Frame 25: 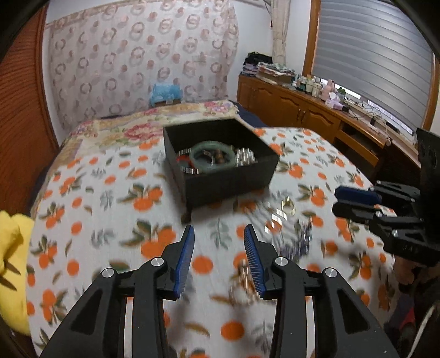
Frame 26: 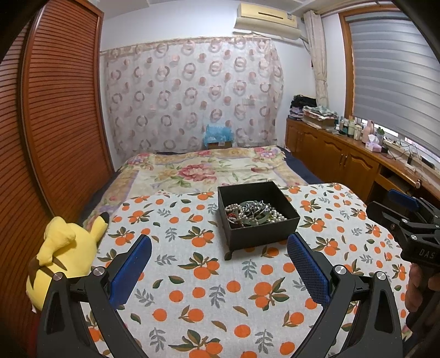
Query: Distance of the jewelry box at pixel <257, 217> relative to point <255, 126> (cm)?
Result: My estimate is 201 cm.
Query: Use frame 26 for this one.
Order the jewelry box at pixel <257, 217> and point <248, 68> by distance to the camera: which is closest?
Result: Looks like the jewelry box at pixel <257, 217>.
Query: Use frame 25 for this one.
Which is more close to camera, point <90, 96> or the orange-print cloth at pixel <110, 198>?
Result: The nearer one is the orange-print cloth at pixel <110, 198>.
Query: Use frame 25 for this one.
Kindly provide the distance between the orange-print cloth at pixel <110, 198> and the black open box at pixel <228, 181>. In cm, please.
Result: Just about 17 cm.
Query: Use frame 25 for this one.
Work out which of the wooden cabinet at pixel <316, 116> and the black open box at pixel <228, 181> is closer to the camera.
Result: It looks like the black open box is nearer.
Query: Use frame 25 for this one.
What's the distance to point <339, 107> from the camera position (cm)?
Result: 107 cm from the camera.
